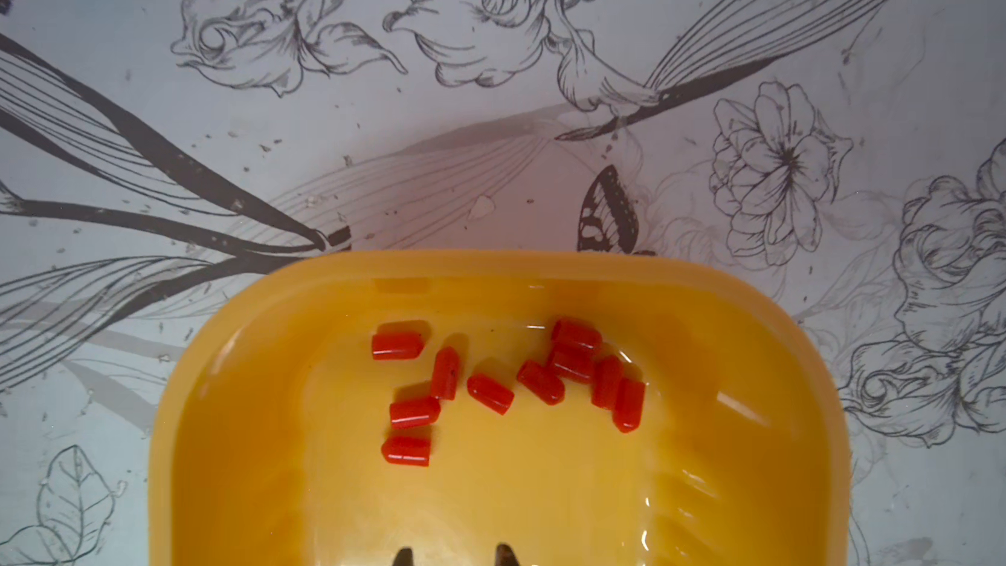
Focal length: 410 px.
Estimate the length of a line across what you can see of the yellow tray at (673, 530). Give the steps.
Real size ≈ 16.4 cm
Edge pixels: (149, 481), (848, 481)
Size in the image = 848 − 149 = 699 px
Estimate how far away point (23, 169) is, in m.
0.15
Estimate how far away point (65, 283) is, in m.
0.15
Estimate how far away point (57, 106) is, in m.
0.15
